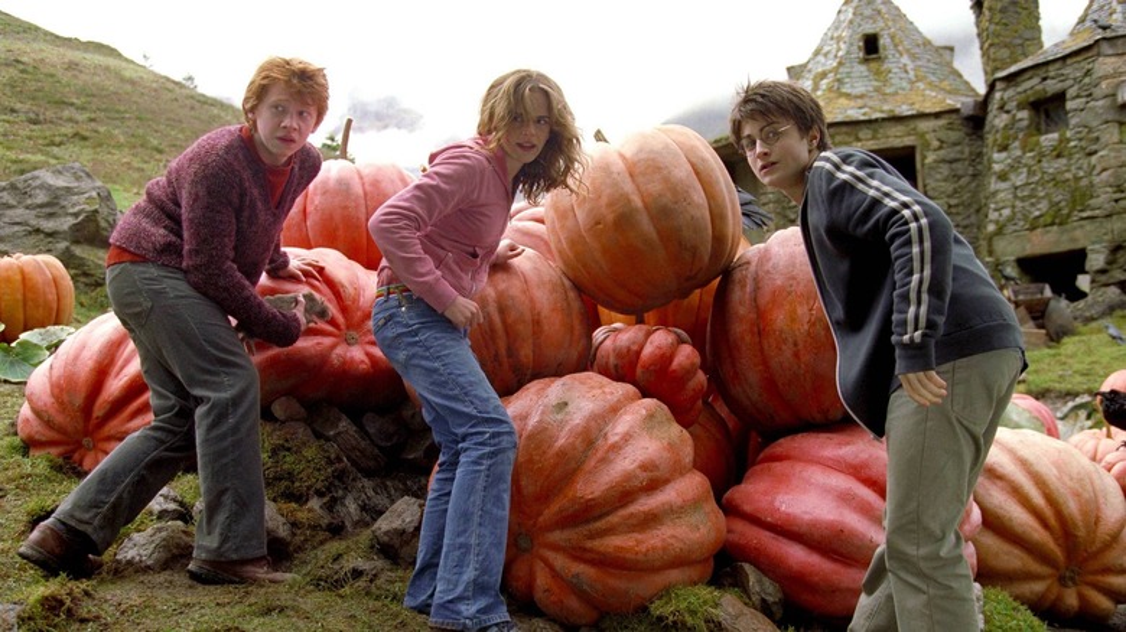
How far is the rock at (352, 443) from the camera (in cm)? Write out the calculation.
Edge pixels: (313, 408), (384, 469)
Real size ≈ 35.7 cm
Size in pixels = √((384 - 313)² + (469 - 408)²) = 94 px
Focal length ≈ 830 px
Distance from the camera = focal length · real size / size in pixels = 830 · 35.7 / 94 = 315.2 cm
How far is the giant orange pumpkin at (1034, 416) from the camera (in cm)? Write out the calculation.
Edge pixels: (1001, 420), (1060, 434)
Real size ≈ 31.3 cm
Size in pixels = √((1060 - 1001)² + (434 - 420)²) = 61 px
Distance from the camera = focal length · real size / size in pixels = 830 · 31.3 / 61 = 425.9 cm
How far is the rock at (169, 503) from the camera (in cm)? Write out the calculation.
Edge pixels: (157, 493), (189, 522)
Real size ≈ 14.6 cm
Size in pixels = √((189 - 157)² + (522 - 493)²) = 43 px
Distance from the camera = focal length · real size / size in pixels = 830 · 14.6 / 43 = 281.8 cm
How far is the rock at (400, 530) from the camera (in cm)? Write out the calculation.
Edge pixels: (405, 496), (404, 565)
Real size ≈ 22.0 cm
Size in pixels = √((405 - 404)² + (565 - 496)²) = 69 px
Distance from the camera = focal length · real size / size in pixels = 830 · 22.0 / 69 = 264.6 cm
